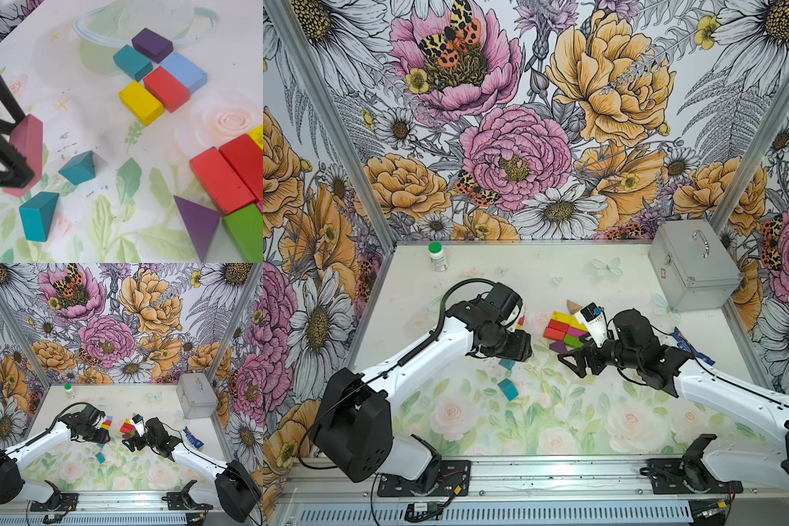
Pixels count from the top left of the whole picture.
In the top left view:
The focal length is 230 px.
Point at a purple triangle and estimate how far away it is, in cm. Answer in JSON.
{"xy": [198, 226], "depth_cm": 19.0}
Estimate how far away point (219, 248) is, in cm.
20.3
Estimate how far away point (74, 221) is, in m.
0.27
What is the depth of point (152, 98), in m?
0.28
